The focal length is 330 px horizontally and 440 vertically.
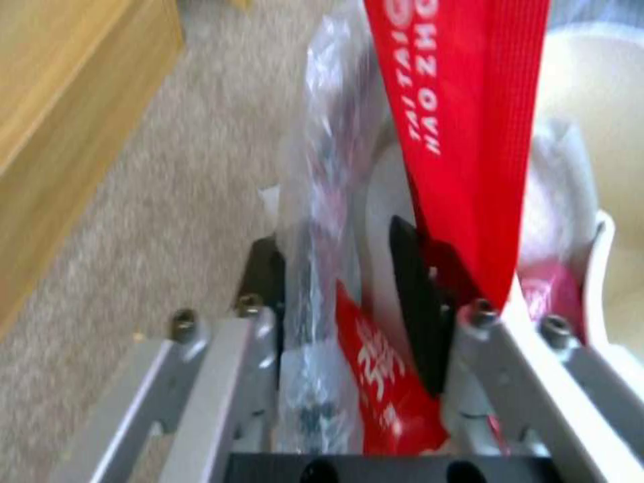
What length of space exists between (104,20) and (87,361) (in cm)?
23.6

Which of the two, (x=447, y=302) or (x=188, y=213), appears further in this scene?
(x=188, y=213)

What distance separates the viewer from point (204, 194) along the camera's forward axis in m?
0.36

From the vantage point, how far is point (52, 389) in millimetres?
284

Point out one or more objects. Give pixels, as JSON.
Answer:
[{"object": "red wrapper", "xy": [463, 133]}]

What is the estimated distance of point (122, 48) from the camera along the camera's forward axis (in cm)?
31.8

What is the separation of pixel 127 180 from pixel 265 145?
0.15 m

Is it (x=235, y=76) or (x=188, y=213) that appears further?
(x=235, y=76)

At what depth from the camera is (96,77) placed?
0.30m

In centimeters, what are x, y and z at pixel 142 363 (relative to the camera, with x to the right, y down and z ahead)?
(-3.9, 2.0, 7.1)

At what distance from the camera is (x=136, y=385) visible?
2.66 inches

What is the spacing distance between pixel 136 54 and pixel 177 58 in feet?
0.24

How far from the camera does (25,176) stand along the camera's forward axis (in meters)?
0.26

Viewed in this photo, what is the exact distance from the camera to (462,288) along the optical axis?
9.3 centimetres

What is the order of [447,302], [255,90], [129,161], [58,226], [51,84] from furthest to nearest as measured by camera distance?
1. [255,90]
2. [129,161]
3. [58,226]
4. [51,84]
5. [447,302]

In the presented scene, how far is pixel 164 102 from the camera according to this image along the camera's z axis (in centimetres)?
38.5

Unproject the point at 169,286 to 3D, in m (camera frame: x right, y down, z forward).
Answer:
(-0.151, 0.030, 0.324)

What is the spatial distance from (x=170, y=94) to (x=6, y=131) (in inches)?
6.64
